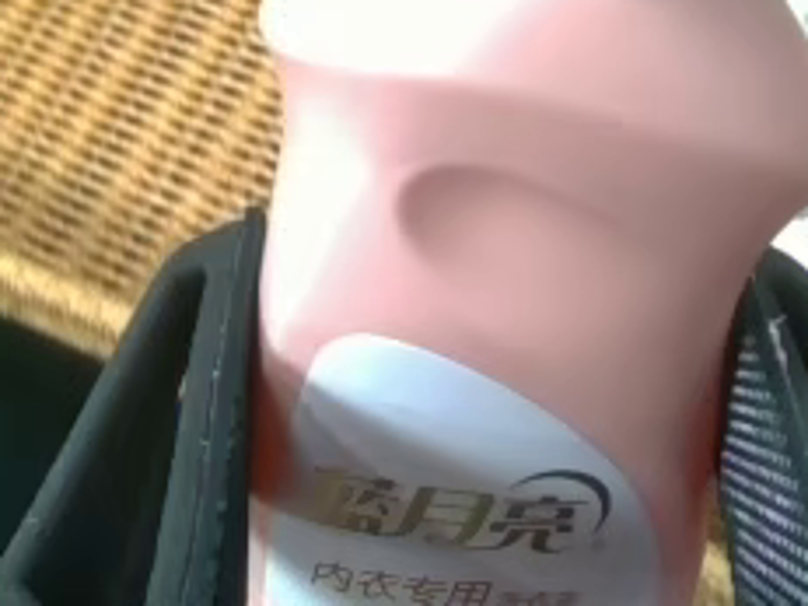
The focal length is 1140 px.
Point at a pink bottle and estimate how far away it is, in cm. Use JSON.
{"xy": [564, 127], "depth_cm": 8.6}
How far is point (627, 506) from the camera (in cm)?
10.5
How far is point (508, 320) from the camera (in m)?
0.095
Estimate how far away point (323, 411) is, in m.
0.102
